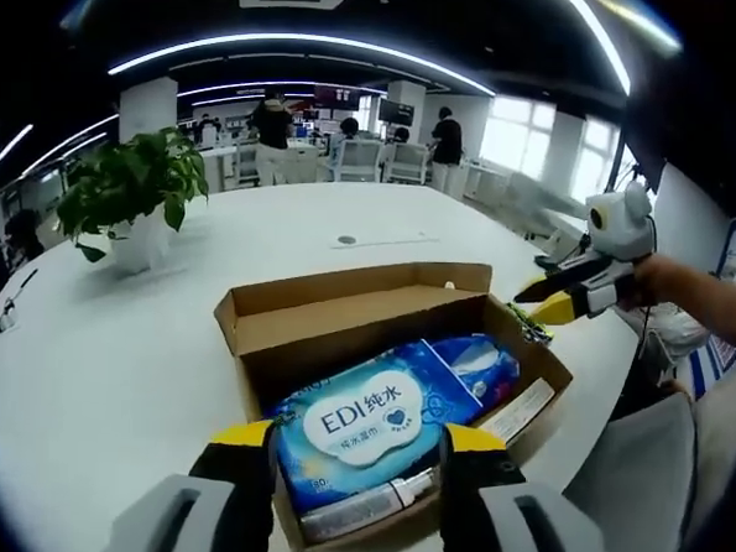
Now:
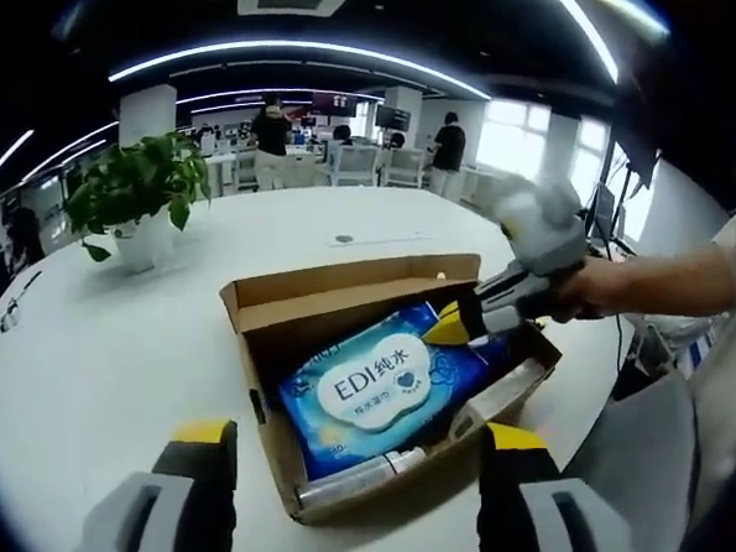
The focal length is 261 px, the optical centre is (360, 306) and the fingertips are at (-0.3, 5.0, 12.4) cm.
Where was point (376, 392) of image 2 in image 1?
[364, 427]
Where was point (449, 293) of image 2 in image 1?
[454, 315]
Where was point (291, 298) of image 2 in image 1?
[292, 308]
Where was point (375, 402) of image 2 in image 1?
[362, 438]
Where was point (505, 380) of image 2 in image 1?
[513, 406]
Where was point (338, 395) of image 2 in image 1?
[324, 428]
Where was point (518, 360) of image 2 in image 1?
[527, 383]
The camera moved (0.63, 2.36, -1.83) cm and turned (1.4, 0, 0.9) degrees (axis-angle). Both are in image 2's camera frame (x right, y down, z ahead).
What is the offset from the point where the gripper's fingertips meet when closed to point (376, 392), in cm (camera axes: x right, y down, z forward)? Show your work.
In image 1: (364, 427)
Lens distortion: too large to triangulate
Estimated depth ≈ 21.8 cm
Right of the camera ≈ 1.4 cm
Down from the camera ≈ 7.5 cm
Offset = (right, down, depth) - fingertips = (1.4, 7.5, 21.8) - (-0.3, 5.0, 12.4) = (1.7, 2.5, 9.4) cm
If I closed now, would that point be between the fingertips? no
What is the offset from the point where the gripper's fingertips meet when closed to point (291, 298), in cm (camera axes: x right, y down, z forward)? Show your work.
In image 1: (292, 308)
Lens distortion: small
Without the rotation = (292, 308) rotated by (-1.4, 0, -0.9) degrees = (292, 315)
Parallax in y = 315 - 298 = 17 px
Pixels from centre = 315 - 306 = 9 px
Depth = (focal length * move down - pixels from centre * move ahead) / parallax = (261 * 2.36 - 9 * (-1.83)) / 17 = (615.96 - (-16.47)) / 17 = 632.43 / 17 = 37.2 cm
Right of the camera ≈ -10.0 cm
Down from the camera ≈ -1.0 cm
Offset = (right, down, depth) - fingertips = (-10.0, -1.0, 37.2) - (-0.3, 5.0, 12.4) = (-9.7, -6.0, 24.8) cm
If I closed now, would that point be between the fingertips? no
